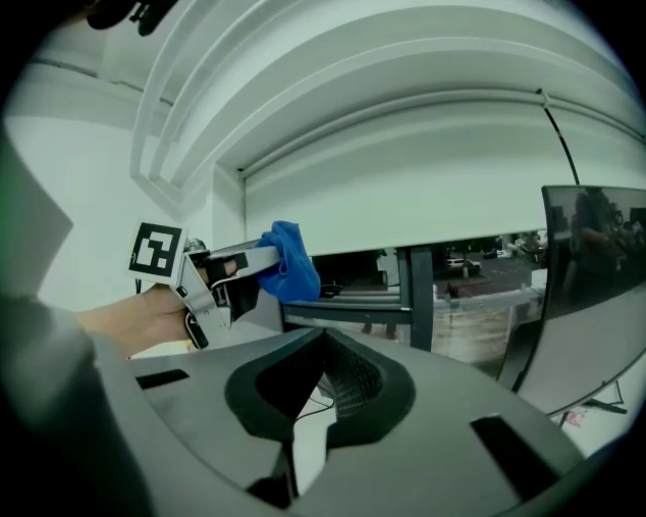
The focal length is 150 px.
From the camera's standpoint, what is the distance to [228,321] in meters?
0.154

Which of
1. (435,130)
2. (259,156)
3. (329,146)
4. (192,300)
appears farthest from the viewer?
(259,156)

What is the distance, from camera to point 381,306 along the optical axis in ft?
2.051

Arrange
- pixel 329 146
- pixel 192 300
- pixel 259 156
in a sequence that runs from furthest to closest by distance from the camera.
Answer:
pixel 259 156, pixel 329 146, pixel 192 300

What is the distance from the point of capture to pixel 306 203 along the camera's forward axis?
0.696 metres

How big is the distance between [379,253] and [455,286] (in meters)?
0.342

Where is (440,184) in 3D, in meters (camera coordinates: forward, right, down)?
(0.430, 0.414, -0.261)

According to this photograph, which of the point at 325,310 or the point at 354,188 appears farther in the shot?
the point at 325,310

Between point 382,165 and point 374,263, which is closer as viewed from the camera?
point 382,165

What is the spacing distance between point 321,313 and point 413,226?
58.8 centimetres

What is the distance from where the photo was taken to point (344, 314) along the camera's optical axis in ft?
2.340

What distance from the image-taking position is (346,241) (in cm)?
61.3

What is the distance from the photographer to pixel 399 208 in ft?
1.666

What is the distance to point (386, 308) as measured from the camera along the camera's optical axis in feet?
1.989

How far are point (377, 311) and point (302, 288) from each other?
1.791 ft

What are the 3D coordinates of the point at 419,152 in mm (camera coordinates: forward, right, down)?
(451, 361, -397)

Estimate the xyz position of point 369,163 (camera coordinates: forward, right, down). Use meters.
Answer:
(0.546, 0.186, -0.381)

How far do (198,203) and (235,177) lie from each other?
34.3cm

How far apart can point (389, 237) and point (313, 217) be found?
0.341 m

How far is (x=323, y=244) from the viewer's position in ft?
2.179

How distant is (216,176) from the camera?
0.758 meters

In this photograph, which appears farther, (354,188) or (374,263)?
(374,263)

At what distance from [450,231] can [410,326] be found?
1.338ft
